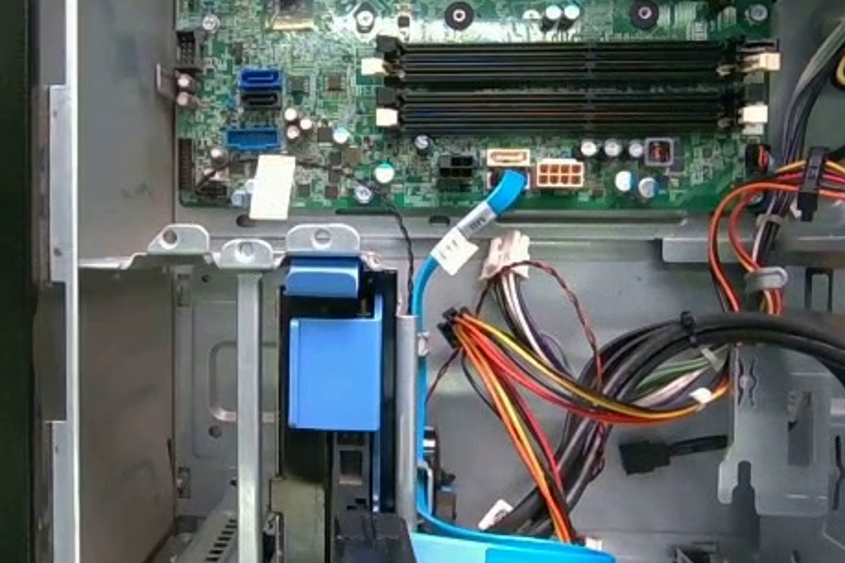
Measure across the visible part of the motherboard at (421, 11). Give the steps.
True size ≈ 24.3 cm
Edges: (178, 11), (772, 11)
Size in pixels = 772 − 178 = 594 px
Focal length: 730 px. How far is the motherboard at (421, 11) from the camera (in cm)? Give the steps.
Distance from the camera = focal length × true size / size in pixels = 730 × 24.3 / 594 = 29.9 cm
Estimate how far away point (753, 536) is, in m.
0.31
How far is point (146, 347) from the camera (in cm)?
29.1
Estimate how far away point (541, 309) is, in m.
0.31
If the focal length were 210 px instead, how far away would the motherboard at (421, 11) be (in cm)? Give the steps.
Distance from the camera = focal length × true size / size in pixels = 210 × 24.3 / 594 = 8.6 cm
